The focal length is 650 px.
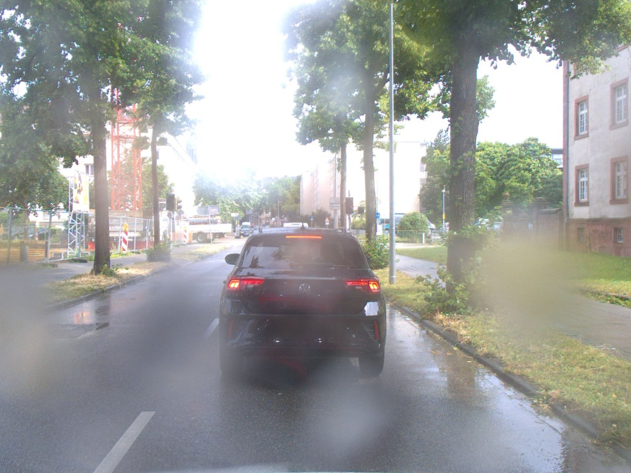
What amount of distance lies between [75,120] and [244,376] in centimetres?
1327

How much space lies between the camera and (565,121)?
35564mm

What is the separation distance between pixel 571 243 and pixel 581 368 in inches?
1187

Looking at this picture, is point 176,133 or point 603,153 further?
point 603,153

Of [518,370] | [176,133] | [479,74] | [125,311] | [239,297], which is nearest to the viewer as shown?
[239,297]

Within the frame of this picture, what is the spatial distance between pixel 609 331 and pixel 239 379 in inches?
221

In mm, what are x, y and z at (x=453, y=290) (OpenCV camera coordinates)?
(2407, 900, 11404)

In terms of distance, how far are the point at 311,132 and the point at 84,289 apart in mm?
23740

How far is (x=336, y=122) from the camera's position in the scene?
115 feet

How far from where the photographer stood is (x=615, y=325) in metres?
9.69

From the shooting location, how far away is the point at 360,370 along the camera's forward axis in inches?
250

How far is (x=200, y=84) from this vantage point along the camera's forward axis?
20.0 meters

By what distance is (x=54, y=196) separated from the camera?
66803 millimetres

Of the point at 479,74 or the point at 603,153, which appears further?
the point at 603,153

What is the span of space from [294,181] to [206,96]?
53.3 feet

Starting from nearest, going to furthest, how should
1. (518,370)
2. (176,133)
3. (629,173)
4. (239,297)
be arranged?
(239,297) → (518,370) → (176,133) → (629,173)

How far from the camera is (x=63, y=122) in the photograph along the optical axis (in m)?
18.1

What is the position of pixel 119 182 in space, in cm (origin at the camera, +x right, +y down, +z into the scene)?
(-1657, -430, 5457)

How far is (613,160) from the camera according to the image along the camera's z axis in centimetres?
3064

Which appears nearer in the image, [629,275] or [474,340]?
[474,340]

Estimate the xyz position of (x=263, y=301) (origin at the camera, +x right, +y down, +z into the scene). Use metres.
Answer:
(-0.51, 0.61, 6.37)

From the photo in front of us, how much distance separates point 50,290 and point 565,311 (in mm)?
11306

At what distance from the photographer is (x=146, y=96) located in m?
21.2
